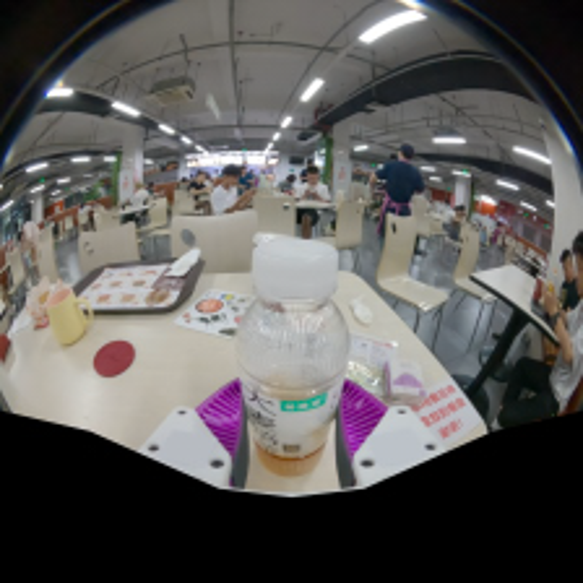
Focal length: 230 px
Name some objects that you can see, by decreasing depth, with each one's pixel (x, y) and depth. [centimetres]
1. beige chair: [435, 227]; 354.0 cm
2. beige chair: [160, 225]; 290.6 cm
3. beige chair: [350, 214]; 183.1 cm
4. beige chair: [274, 214]; 173.0 cm
5. beige chair: [469, 253]; 148.7 cm
6. beige chair: [394, 264]; 140.1 cm
7. beige chair: [225, 243]; 83.1 cm
8. red round coaster: [110, 360]; 26.9 cm

